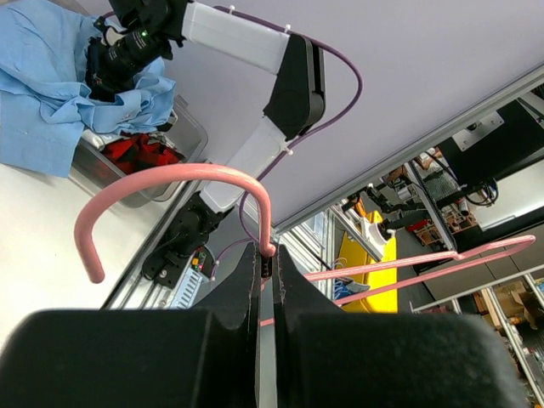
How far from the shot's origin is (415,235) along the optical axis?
18.166 feet

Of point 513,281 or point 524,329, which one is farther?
point 513,281

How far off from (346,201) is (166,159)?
99.0 cm

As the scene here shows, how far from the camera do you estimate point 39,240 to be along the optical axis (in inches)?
19.27

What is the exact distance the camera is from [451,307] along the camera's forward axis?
3.688m

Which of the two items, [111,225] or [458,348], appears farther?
[111,225]

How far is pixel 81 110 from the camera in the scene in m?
0.531

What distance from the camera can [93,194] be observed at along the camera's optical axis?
1.955ft

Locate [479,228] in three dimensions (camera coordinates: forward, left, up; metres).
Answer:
(4.293, -2.701, -0.275)

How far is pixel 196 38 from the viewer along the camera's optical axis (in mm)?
492

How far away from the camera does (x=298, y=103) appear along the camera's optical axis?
449mm

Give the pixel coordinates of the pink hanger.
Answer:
(169, 175)

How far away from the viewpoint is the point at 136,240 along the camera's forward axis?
619 millimetres

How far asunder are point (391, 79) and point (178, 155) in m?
0.489

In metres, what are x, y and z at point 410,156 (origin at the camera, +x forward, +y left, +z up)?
(0.800, -0.334, 0.122)

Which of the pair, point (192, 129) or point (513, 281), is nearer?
point (192, 129)

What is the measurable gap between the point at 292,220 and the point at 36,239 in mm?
638

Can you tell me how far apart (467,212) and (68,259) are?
19.006ft
